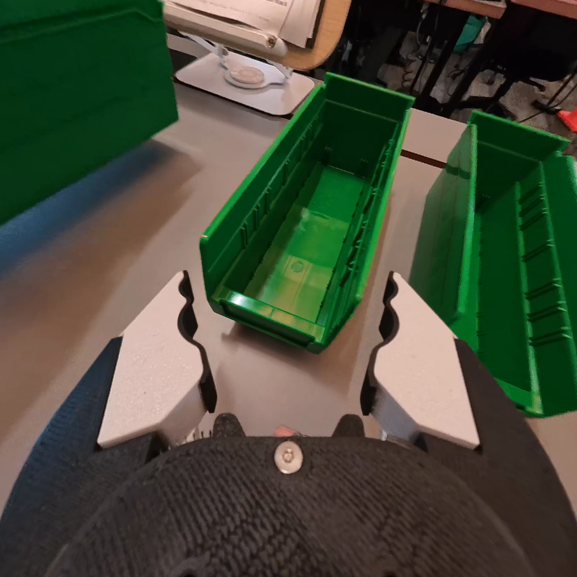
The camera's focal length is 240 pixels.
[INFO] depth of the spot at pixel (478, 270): 29.3 centimeters
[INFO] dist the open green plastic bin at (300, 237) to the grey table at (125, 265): 18.9 centimeters
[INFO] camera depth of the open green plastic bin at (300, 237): 28.9 centimeters
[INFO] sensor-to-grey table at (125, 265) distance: 24.7 centimeters
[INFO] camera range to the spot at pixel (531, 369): 18.4 centimeters
